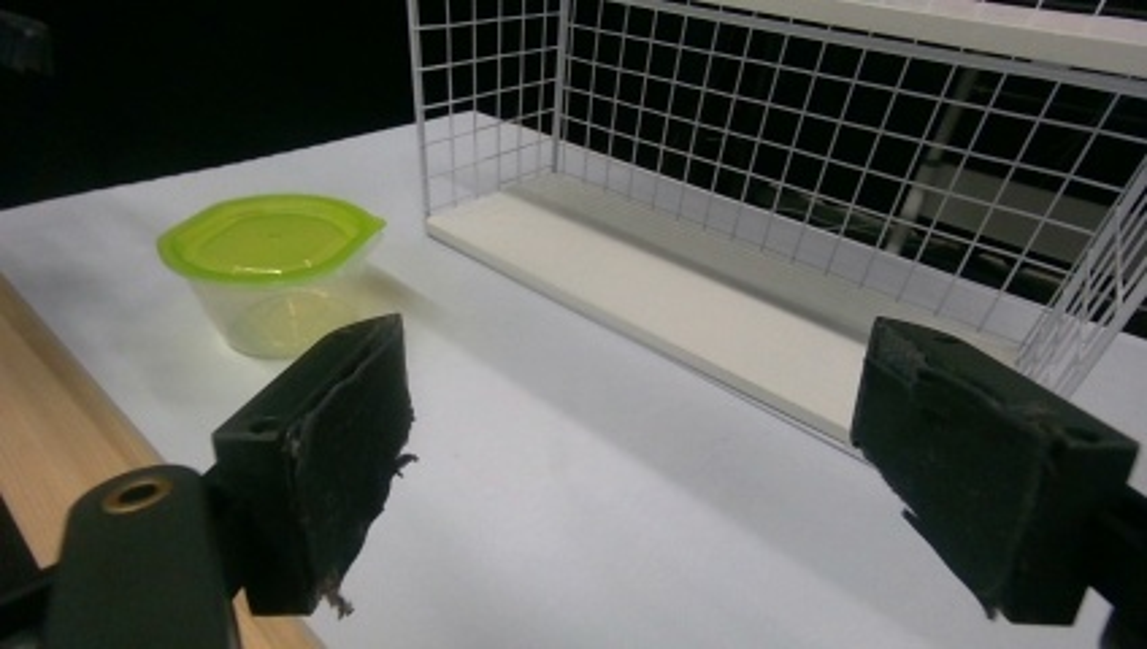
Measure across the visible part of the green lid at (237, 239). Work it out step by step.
True size ≈ 10.6 cm
Edges: (160, 239), (369, 239)
Size in the image = 369 − 160 = 209 px
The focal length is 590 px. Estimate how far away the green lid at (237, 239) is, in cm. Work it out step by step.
Distance = focal length × true size ÷ size in the image = 590 × 10.6 ÷ 209 = 29.9 cm
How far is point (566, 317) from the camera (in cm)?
38.5
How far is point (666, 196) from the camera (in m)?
0.56
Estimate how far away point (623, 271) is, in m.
0.41
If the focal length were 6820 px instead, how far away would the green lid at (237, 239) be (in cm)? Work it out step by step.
Distance = focal length × true size ÷ size in the image = 6820 × 10.6 ÷ 209 = 345.9 cm
